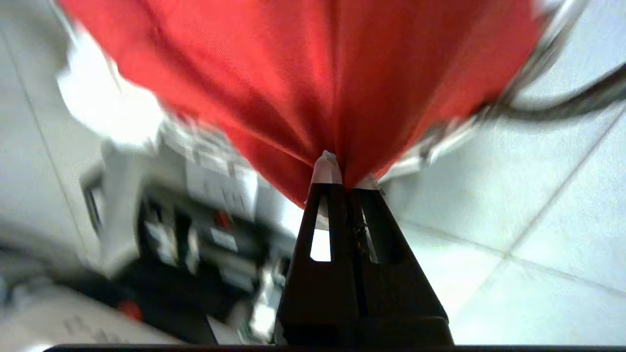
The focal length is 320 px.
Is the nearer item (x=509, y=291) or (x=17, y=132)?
(x=509, y=291)

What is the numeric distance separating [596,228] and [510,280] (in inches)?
7.33

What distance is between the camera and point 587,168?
0.475 metres

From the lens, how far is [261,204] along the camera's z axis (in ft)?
1.251

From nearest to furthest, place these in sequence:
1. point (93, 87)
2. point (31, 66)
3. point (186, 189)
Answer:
point (93, 87) → point (186, 189) → point (31, 66)

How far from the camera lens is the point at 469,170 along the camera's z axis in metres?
0.535

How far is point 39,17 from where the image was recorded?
2.181 ft

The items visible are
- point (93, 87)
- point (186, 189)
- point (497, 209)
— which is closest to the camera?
point (93, 87)

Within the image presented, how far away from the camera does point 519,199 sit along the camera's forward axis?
53.7 cm

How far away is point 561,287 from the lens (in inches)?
24.05

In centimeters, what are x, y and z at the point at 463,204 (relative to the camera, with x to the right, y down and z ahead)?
(27.2, 4.9, 57.3)

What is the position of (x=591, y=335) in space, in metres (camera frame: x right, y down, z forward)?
(0.572, 0.327, 0.648)

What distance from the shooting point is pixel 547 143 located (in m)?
0.473

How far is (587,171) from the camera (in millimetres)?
477

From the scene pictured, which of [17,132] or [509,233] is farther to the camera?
[17,132]

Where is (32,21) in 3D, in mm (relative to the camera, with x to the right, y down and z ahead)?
(-605, -335, 676)

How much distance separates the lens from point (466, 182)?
0.548 metres

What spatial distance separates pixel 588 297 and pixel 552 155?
1.101ft

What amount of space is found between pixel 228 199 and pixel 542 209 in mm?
515

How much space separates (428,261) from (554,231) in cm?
23.2

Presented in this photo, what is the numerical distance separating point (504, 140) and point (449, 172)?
0.321 feet

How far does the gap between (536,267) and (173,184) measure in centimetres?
66.3

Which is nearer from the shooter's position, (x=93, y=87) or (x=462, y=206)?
(x=93, y=87)
